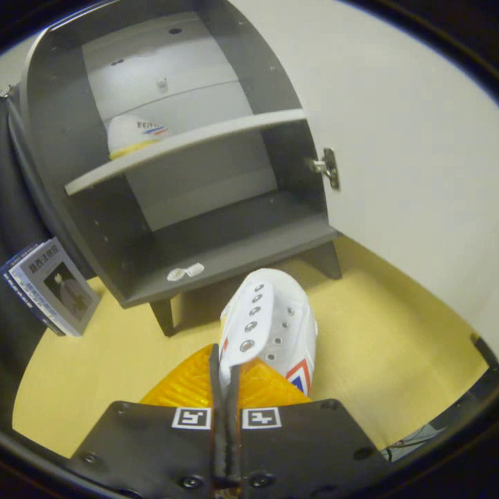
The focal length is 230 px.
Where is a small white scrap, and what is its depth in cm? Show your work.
Pixel: (181, 272)
Edges: (166, 277), (204, 267)
Span in the image = sqrt((204 - 166)^2 + (277 - 267)^2) = 39 px
Actual span: about 5.9 cm
Distance from the camera = focal length * actual span / span in the image = 230 * 5.9 / 39 = 34.8 cm
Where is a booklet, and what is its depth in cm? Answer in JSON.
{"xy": [51, 285], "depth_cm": 40.4}
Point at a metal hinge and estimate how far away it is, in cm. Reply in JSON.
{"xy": [326, 166], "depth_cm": 25.7}
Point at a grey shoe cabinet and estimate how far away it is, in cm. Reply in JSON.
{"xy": [68, 159], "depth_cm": 23.6}
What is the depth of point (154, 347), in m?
0.371
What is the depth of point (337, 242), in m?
0.477
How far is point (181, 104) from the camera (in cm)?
39.3
